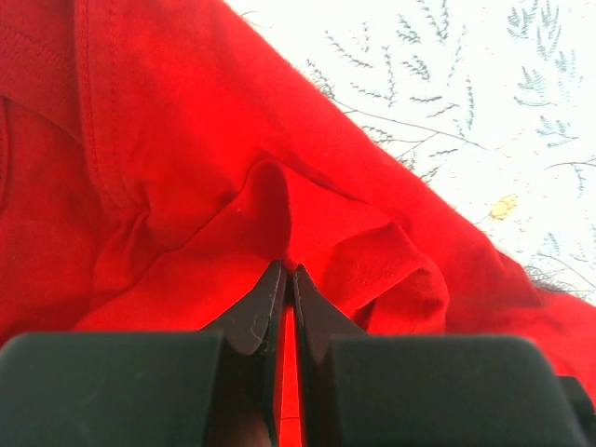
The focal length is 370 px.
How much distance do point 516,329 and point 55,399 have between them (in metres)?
0.30

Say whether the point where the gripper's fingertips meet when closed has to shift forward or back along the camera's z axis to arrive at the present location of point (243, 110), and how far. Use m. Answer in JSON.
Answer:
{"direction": "back", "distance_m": 0.023}

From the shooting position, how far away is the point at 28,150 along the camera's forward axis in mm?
111

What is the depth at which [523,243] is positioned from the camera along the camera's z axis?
23.7 cm

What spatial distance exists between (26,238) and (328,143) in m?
0.11

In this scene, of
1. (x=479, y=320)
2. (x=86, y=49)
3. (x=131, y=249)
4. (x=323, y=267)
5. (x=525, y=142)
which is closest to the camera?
(x=86, y=49)

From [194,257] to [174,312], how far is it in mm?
22

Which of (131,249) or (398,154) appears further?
(398,154)

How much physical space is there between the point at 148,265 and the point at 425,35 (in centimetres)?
14.4

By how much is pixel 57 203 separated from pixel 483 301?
248 millimetres

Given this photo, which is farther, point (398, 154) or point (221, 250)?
point (398, 154)

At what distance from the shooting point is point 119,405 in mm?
30

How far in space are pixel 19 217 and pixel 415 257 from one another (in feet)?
0.50

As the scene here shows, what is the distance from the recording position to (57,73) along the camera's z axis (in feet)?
0.34

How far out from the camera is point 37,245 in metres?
0.12

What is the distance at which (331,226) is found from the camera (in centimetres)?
14.6

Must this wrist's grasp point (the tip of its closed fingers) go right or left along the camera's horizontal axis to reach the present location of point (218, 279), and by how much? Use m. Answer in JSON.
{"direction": "left", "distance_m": 0.027}

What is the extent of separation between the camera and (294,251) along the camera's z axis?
13.9cm

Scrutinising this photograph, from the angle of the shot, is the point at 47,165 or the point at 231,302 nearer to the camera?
the point at 47,165

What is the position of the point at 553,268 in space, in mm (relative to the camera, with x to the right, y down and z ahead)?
(193, 31, 264)

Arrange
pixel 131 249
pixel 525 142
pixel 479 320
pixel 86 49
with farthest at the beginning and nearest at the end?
pixel 479 320 > pixel 525 142 > pixel 131 249 > pixel 86 49

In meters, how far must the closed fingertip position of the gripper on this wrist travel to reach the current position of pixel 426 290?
0.08

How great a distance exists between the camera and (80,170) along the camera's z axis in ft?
0.39

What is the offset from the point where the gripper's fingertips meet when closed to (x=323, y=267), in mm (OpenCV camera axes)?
(16, 0, 12)

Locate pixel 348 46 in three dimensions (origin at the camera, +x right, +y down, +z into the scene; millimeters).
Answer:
(22, -69, 140)

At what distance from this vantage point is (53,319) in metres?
0.14

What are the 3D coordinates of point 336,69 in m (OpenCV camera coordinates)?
(0.018, -0.062, 0.142)
